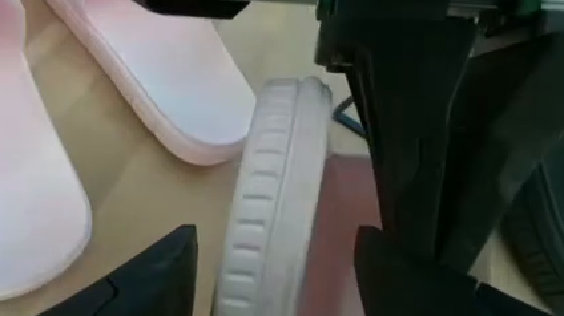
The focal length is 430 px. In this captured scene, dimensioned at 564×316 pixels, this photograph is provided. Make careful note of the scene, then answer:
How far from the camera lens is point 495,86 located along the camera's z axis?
0.359 ft

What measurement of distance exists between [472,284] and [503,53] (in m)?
0.062

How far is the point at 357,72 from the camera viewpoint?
10.8cm

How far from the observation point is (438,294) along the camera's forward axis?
0.071 m

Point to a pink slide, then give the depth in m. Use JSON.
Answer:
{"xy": [266, 244], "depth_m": 0.097}

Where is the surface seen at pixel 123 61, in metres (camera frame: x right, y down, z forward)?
(-0.102, -0.062, 0.268)

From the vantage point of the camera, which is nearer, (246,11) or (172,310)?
(172,310)

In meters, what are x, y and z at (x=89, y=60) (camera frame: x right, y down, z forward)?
(-0.130, -0.066, 0.279)

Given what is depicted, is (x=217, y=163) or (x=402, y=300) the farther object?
(x=217, y=163)

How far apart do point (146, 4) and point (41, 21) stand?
0.633 feet

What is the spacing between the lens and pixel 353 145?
391mm

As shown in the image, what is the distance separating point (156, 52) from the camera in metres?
0.283

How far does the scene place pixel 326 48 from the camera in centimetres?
10.7

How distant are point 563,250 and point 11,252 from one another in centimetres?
23.5

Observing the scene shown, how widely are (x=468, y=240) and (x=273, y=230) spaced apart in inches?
2.11

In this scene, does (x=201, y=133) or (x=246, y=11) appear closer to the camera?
(x=201, y=133)

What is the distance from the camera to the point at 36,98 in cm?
22.8

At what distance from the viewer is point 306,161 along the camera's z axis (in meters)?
0.104
